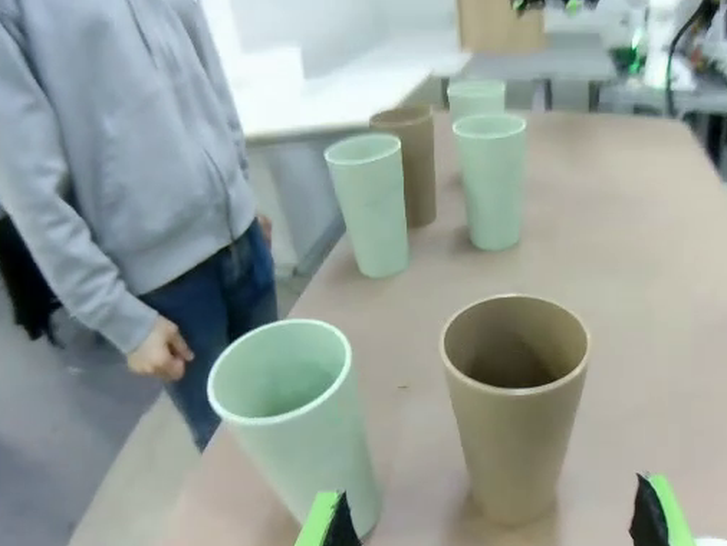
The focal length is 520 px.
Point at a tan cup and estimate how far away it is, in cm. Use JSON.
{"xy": [516, 403], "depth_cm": 26.8}
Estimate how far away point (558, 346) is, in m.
0.33
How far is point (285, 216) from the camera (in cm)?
226.1
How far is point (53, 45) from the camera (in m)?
0.44
